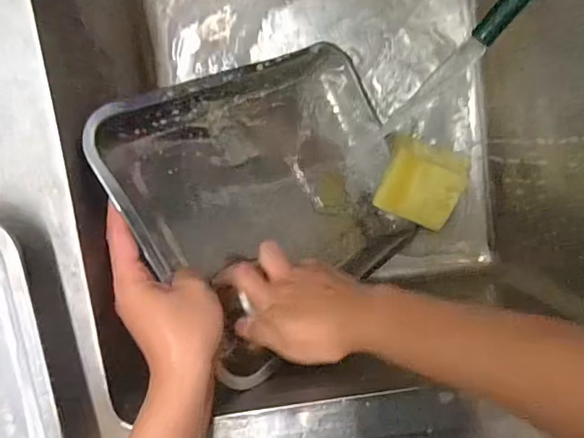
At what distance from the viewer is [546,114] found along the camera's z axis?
1.704ft

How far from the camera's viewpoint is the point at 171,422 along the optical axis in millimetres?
340

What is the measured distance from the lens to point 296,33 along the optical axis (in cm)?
63.5

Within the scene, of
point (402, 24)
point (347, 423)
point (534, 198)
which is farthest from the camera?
point (402, 24)

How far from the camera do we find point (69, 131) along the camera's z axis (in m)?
0.375

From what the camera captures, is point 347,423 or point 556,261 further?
point 556,261

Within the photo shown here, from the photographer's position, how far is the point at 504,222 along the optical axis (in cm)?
63.1

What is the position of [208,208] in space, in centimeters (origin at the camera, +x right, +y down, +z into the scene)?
(-9.2, -1.2, 52.1)

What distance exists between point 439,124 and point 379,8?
178 millimetres

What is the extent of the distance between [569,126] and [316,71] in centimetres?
30.7

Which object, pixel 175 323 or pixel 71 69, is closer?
pixel 175 323

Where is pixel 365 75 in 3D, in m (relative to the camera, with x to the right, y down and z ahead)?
(0.102, -0.199, 0.651)

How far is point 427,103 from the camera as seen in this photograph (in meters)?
0.648

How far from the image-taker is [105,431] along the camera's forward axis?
387mm

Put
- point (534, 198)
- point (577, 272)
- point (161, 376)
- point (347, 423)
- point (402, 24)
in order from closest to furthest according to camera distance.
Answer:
1. point (161, 376)
2. point (347, 423)
3. point (577, 272)
4. point (534, 198)
5. point (402, 24)

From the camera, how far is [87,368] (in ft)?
1.245

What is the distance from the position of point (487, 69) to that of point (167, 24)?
1.404 feet

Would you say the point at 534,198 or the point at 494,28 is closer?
the point at 494,28

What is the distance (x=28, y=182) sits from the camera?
1.191 feet

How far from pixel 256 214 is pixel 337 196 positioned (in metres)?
0.131

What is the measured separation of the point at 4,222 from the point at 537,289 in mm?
567

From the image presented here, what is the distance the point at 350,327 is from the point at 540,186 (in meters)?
0.298

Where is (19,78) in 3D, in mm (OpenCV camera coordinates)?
(-201, -104, 346)
